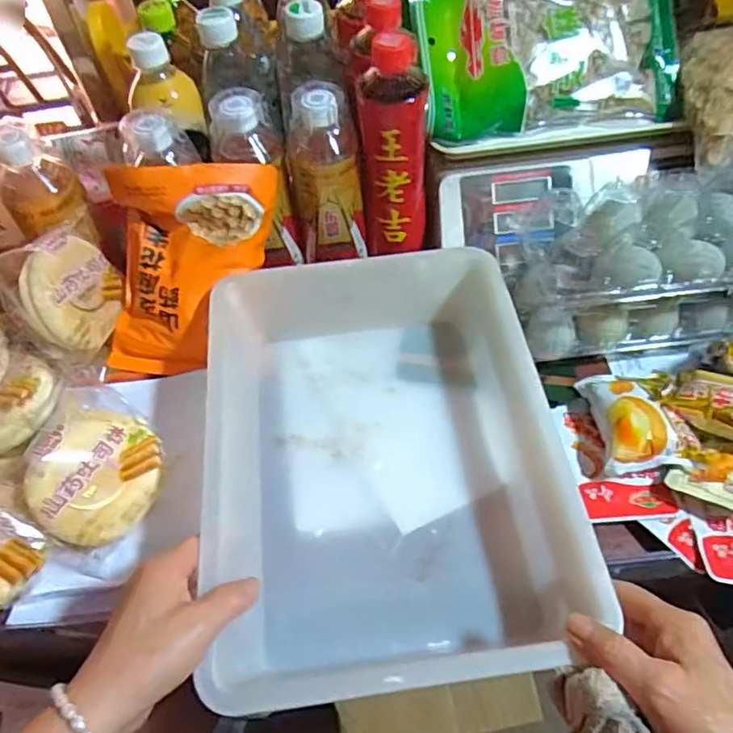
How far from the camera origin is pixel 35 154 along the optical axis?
500mm

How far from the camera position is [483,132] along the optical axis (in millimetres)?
569

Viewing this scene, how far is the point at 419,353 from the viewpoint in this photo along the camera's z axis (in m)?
0.541

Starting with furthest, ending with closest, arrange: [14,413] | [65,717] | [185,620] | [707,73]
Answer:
[707,73] → [14,413] → [185,620] → [65,717]

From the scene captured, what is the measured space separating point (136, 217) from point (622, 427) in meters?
0.452

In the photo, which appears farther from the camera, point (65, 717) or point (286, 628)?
point (286, 628)

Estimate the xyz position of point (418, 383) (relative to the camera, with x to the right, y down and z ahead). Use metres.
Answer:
(0.047, 0.015, 0.520)

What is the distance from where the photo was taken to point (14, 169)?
0.499 meters

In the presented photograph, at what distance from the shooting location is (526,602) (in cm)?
40.9

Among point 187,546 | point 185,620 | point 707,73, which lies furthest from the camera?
point 707,73

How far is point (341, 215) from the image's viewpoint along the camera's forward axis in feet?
1.837

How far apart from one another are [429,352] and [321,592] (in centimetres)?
23.6

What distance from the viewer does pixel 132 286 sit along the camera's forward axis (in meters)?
0.529

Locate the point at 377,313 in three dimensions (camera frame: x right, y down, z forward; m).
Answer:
(0.010, -0.050, 0.542)

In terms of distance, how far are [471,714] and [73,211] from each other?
71.4 cm

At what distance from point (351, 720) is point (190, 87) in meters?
0.715

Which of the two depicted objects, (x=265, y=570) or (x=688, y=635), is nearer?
(x=688, y=635)

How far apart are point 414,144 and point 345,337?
0.185 m

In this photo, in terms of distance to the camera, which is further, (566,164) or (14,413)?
(566,164)

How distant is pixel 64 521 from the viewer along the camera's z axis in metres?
0.422

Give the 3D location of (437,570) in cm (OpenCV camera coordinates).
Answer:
(5.1, 14.9, 41.9)

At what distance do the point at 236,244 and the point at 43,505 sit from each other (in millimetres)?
258

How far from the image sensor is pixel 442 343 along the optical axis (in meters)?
0.539
